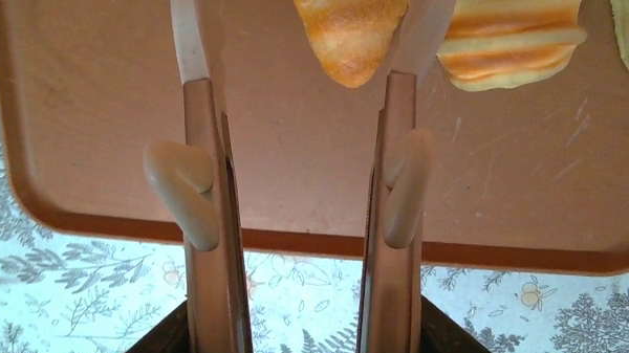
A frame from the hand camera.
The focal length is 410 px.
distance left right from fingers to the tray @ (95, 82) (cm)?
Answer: Left by 11.7 cm.
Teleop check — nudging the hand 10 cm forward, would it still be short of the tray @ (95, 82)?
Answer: Yes.
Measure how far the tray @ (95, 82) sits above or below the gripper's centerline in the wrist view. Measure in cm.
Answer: Up by 1.7 cm.
